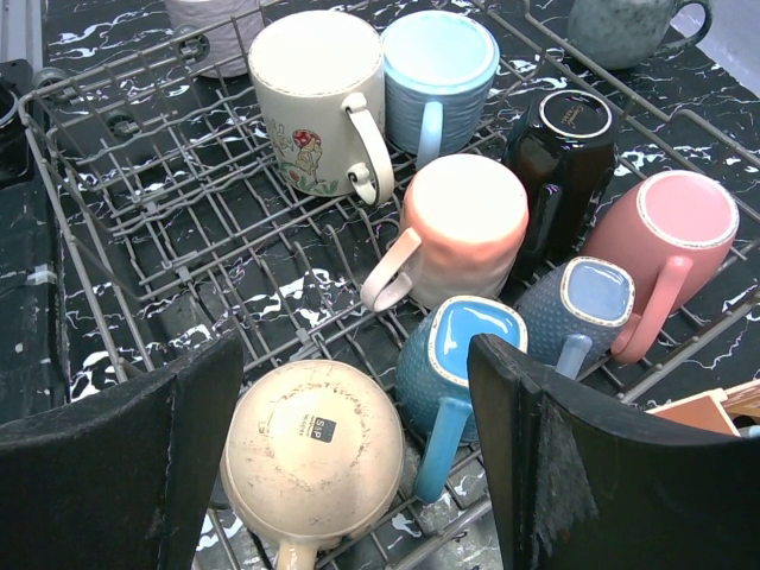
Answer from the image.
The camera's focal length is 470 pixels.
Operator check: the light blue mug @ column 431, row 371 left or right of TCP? Right.
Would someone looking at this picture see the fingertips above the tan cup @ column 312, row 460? Yes.
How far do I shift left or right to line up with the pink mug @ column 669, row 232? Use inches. 7.1 in to the right.
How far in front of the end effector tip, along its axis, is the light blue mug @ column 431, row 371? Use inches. 1.5 in.
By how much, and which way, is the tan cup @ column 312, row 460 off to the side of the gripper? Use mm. 24 mm to the left.
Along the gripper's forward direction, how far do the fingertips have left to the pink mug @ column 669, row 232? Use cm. 11.4 cm.
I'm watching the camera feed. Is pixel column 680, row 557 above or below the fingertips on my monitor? Below.
